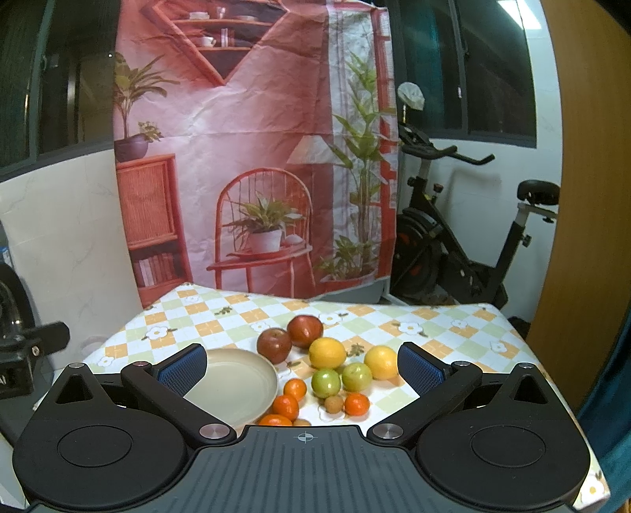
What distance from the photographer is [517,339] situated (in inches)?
19.86

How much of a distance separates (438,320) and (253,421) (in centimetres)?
46.6

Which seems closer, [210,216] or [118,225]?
[210,216]

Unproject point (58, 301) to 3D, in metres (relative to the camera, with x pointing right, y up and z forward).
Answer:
(-1.152, -0.122, 1.034)

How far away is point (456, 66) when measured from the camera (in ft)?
4.314

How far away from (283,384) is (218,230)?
0.736 m

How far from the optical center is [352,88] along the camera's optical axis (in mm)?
1102

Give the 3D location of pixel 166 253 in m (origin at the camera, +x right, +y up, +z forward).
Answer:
(-0.484, 0.081, 0.968)

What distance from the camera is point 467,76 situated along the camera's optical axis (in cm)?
126.9

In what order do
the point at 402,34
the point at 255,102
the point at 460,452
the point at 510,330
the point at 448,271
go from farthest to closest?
the point at 402,34 > the point at 448,271 > the point at 255,102 > the point at 510,330 > the point at 460,452

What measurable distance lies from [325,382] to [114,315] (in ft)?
4.006

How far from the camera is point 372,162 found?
4.216 ft

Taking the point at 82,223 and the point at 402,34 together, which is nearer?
the point at 82,223

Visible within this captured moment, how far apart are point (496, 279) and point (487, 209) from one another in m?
0.440

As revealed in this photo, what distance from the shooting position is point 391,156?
1323 millimetres

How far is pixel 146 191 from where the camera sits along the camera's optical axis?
2.839 feet

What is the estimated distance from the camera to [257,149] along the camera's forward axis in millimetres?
1013

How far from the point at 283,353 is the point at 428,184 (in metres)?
1.345

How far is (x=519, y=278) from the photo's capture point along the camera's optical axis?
47.76 inches

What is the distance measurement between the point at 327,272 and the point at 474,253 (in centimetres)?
85.1

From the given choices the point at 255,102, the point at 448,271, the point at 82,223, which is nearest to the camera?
the point at 255,102

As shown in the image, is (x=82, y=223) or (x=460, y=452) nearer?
(x=460, y=452)

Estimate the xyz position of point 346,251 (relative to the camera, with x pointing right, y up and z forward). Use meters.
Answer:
(0.206, 0.117, 1.378)
